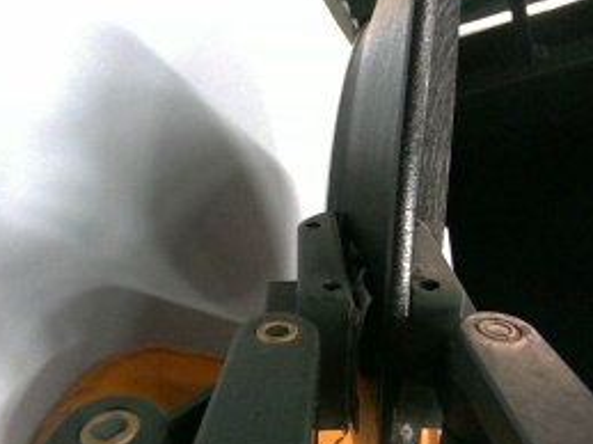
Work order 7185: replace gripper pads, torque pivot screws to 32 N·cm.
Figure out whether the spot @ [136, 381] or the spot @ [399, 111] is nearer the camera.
Between the spot @ [399, 111] and the spot @ [136, 381], the one that comes first in depth is the spot @ [399, 111].
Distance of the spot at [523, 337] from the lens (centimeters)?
By my estimate, the spot at [523, 337] is 7.0 centimetres from the camera.
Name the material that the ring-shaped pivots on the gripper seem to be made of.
Metal, possibly brass
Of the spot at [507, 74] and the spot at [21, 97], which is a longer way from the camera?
Looking at the spot at [507, 74] and the spot at [21, 97], the one further back is the spot at [507, 74].
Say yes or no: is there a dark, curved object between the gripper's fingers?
Yes, there is.
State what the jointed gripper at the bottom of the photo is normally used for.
It is normally used for grasping and holding objects.
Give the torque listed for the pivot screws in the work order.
The pivot screws are to be torqued to 32 N·cm.
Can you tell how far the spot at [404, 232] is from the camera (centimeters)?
From the viewpoint of this photo, the spot at [404, 232] is 8.0 centimetres away.
